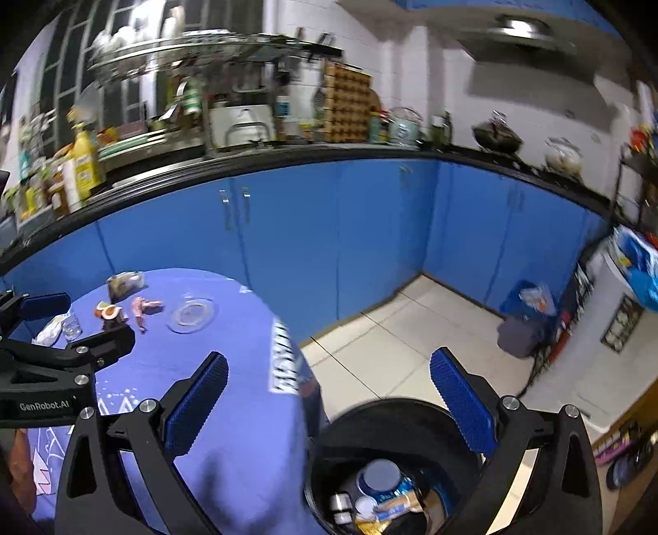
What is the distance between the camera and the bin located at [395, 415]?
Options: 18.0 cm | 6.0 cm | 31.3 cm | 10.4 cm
31.3 cm

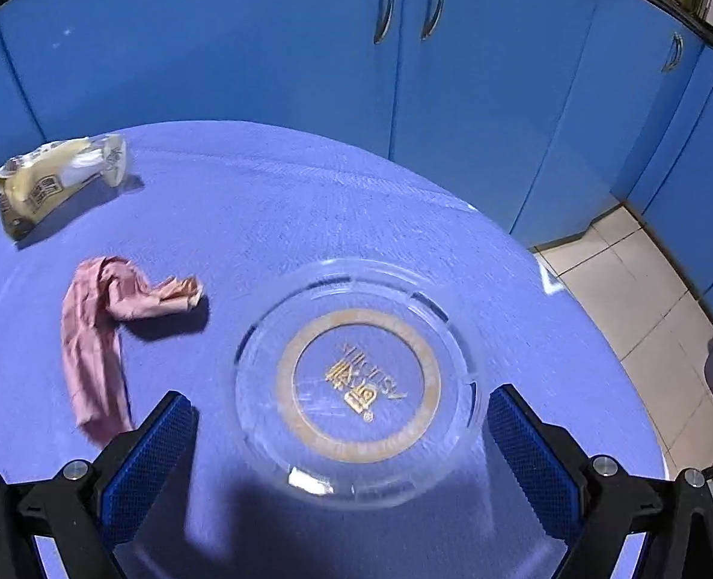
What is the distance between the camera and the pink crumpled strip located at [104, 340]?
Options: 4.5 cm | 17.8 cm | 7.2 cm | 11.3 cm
11.3 cm

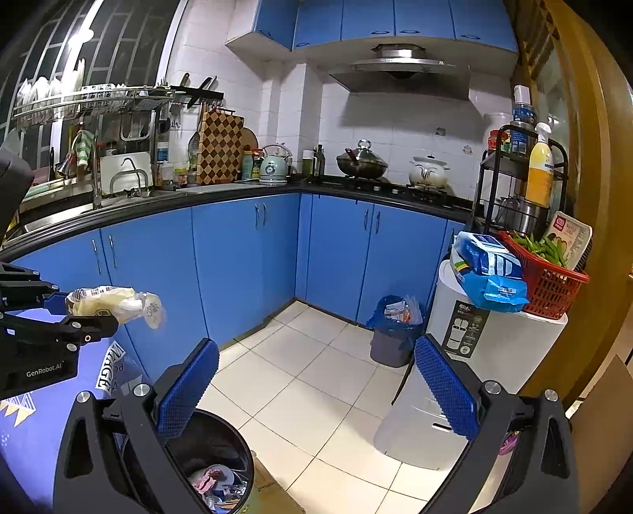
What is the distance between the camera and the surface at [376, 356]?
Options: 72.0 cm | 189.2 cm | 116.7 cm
116.7 cm

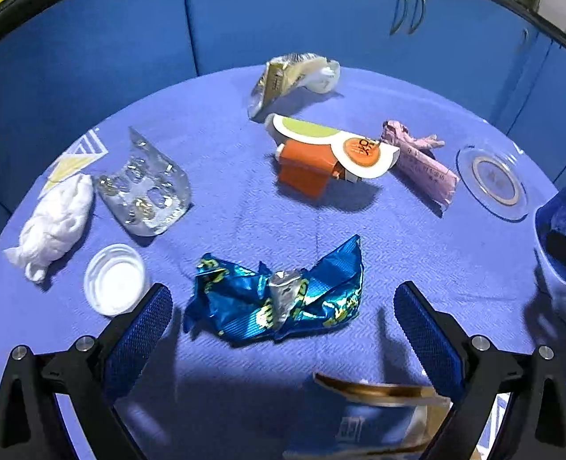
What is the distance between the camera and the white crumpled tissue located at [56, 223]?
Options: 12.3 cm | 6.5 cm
12.3 cm

